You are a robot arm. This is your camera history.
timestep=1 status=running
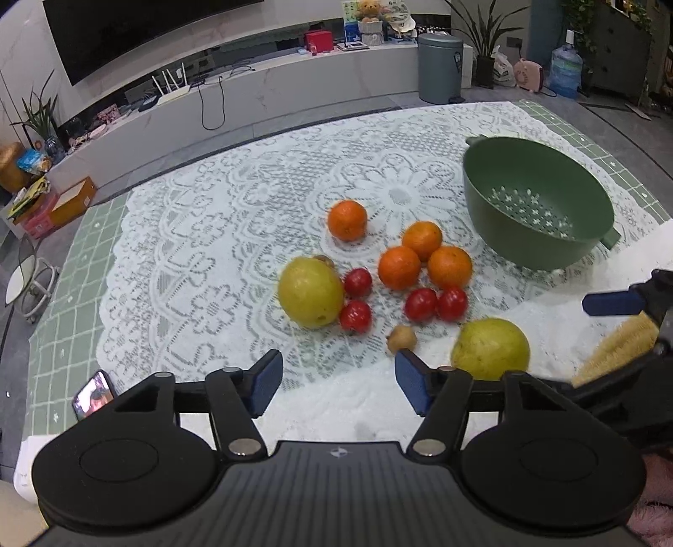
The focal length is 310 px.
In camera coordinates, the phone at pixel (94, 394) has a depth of 27 centimetres.
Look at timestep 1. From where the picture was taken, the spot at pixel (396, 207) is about 40 centimetres away.
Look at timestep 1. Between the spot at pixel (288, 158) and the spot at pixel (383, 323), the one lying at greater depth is the spot at pixel (288, 158).
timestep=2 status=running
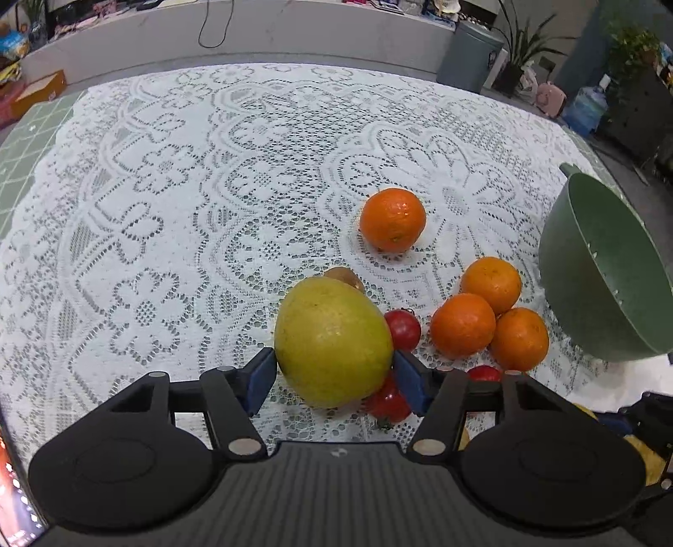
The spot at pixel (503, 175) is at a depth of 33 centimetres.
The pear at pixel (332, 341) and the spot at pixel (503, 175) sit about 33 centimetres from each other.
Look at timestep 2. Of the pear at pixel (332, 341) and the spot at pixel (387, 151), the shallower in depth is the pear at pixel (332, 341).
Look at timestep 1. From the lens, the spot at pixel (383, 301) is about 32 centimetres away.
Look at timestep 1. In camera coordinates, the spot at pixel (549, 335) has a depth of 27 centimetres.
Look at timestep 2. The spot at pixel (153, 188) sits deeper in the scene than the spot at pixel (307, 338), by 10 centimetres.
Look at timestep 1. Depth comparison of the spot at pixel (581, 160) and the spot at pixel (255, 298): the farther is the spot at pixel (581, 160).
